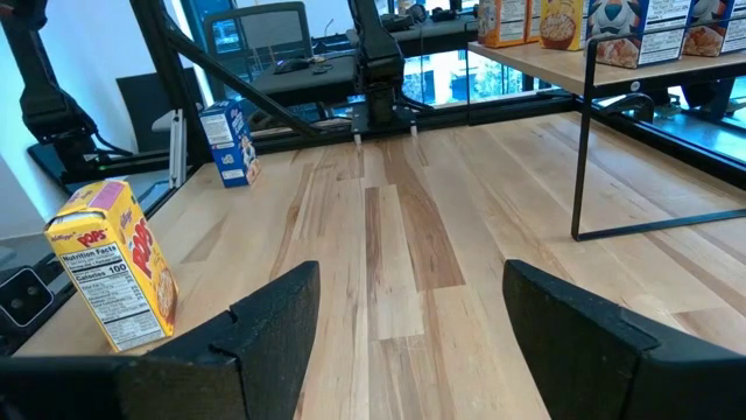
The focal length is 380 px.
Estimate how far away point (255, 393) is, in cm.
6.6
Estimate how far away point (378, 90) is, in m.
0.698
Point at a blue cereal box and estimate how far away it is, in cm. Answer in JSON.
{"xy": [638, 56], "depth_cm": 31.6}
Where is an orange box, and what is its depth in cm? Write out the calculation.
Pixel: (504, 19)
Endpoints: (479, 23), (526, 23)
Span in the image = 526 - 479 = 47 px
Real span ≈ 6.8 cm
Depth = focal length · real span / span in the image = 380 · 6.8 / 47 = 55.0 cm
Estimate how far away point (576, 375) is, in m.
0.073
